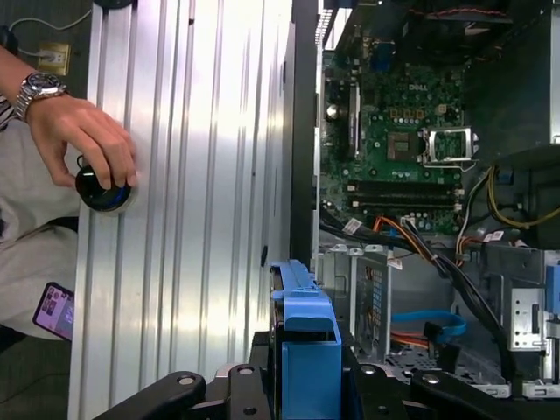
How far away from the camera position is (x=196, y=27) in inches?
19.28

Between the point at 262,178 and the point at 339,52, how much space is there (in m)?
0.202

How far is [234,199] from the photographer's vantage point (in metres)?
0.485

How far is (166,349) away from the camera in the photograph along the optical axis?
47.7 centimetres

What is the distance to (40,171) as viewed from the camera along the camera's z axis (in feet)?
2.118

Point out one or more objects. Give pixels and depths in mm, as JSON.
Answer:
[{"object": "blue-railed disk", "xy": [306, 367], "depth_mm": 117}, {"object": "silver drive cage", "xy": [363, 293], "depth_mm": 412}]

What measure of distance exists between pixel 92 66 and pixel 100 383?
0.440 metres

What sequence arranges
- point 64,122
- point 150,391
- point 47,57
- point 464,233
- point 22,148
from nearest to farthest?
point 150,391
point 64,122
point 464,233
point 22,148
point 47,57

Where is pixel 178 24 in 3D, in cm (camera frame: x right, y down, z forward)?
(-14.2, -26.9, 48.9)

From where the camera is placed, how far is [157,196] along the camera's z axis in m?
0.481

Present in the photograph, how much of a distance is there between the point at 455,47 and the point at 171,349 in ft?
1.730

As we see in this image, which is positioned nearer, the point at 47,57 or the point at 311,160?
the point at 311,160

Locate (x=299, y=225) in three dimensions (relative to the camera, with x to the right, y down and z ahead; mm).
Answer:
(19, 10, 311)

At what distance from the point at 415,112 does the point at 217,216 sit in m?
0.309

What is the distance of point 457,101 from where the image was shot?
483 mm

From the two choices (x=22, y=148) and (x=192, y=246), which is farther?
(x=22, y=148)

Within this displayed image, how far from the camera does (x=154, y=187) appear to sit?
483 millimetres

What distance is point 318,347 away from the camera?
0.118 metres
